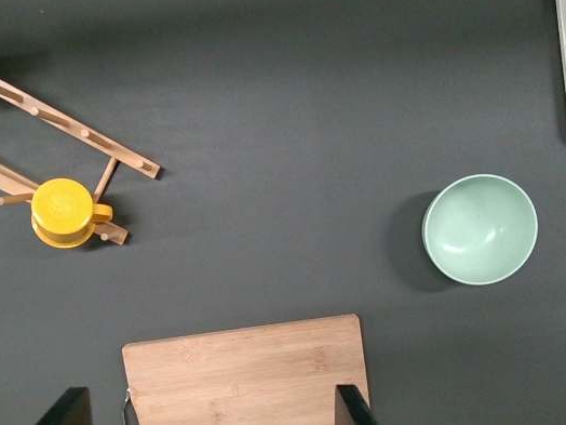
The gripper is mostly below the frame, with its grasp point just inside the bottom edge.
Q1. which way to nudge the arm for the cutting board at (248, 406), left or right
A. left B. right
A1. B

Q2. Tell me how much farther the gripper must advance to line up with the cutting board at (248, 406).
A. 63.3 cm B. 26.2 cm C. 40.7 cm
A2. C

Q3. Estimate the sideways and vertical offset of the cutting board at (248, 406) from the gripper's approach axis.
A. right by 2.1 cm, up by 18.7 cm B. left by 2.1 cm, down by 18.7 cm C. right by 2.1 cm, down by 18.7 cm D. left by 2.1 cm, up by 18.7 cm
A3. C

